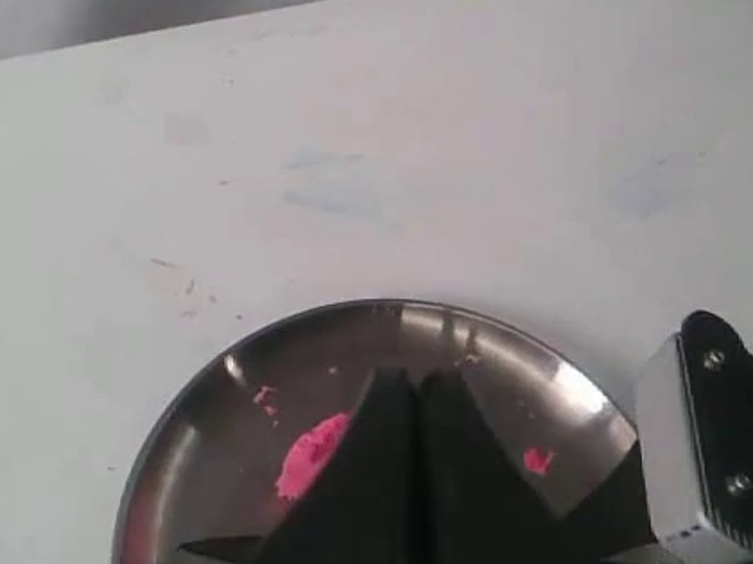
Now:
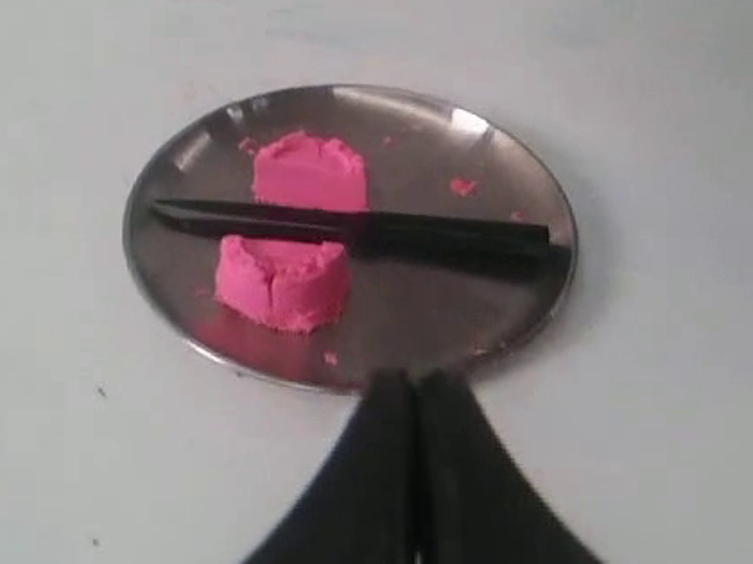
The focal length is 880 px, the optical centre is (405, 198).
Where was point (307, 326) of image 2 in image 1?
out of view
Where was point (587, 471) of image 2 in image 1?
out of view
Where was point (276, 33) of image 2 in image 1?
[286, 196]
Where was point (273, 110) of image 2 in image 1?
[288, 337]
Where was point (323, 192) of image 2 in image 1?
hidden
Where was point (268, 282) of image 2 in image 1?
out of view
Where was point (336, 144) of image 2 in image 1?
hidden
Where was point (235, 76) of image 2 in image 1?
[237, 269]
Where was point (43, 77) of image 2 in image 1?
out of view
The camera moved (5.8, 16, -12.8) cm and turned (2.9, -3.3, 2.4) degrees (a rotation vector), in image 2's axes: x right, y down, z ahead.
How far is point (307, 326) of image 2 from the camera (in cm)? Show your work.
Same point in image 1: out of view, so can't triangulate
Estimated depth ≈ 46.3 cm
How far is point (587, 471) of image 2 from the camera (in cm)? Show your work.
Same point in image 1: out of view, so can't triangulate
Estimated depth ≈ 41.6 cm
